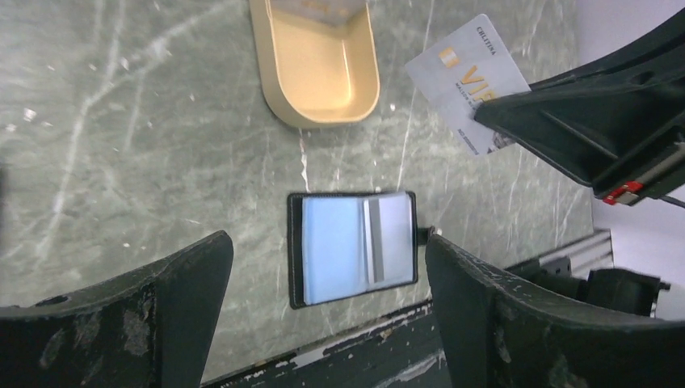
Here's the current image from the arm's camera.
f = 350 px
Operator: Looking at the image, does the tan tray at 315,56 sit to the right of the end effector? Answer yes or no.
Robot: No.
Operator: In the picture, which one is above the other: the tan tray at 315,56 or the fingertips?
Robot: The tan tray at 315,56.
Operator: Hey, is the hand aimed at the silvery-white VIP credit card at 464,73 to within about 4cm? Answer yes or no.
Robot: No.
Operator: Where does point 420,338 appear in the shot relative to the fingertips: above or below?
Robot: Below.
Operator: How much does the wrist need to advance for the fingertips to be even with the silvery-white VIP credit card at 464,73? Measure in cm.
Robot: ~10.8cm.
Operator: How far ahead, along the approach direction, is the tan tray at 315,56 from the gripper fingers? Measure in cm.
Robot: ~23.1cm.
